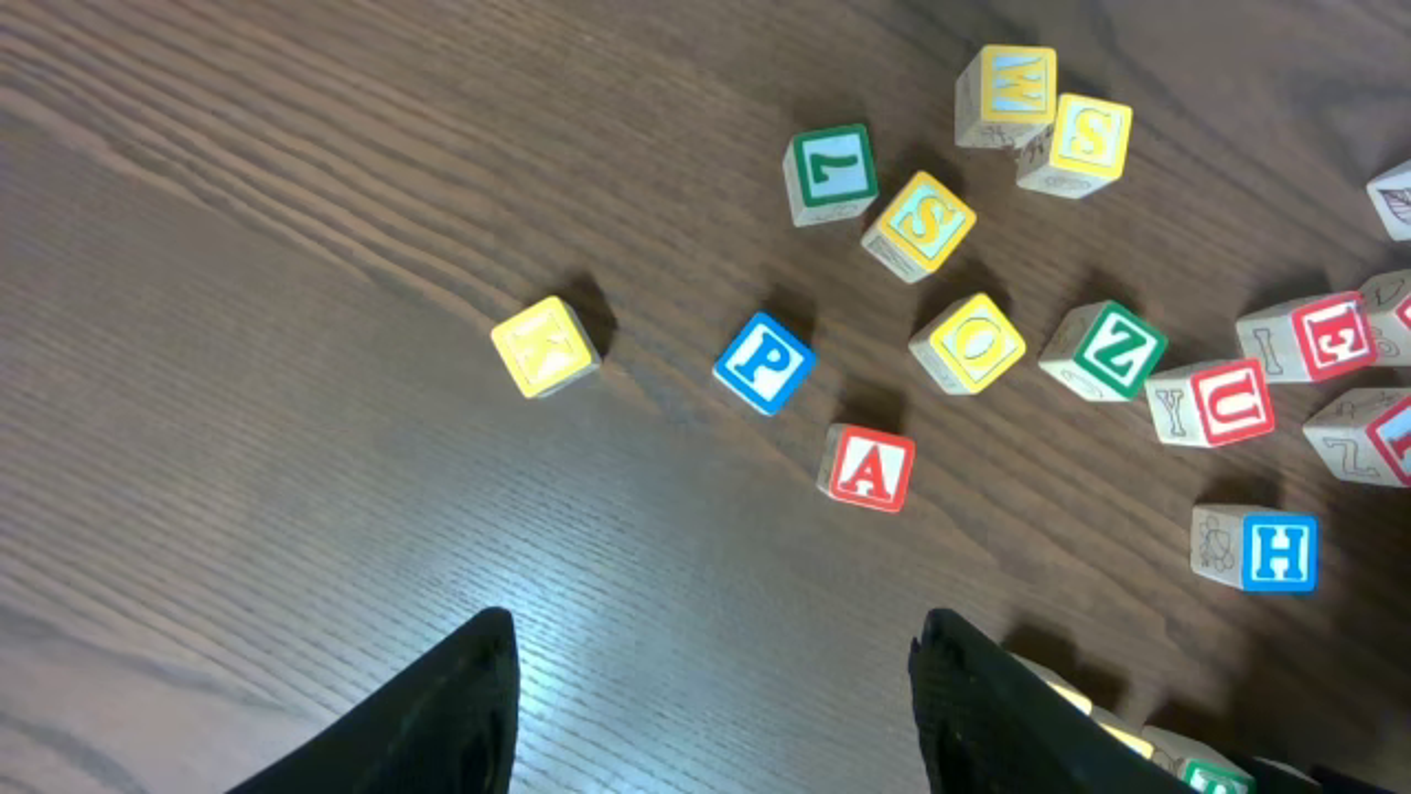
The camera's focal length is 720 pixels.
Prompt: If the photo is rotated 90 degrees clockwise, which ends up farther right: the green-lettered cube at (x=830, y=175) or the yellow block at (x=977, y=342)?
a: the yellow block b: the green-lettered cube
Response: b

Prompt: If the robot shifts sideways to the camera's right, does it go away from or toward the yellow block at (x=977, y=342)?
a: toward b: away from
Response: a

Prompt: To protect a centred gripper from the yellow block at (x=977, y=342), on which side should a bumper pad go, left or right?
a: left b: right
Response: b

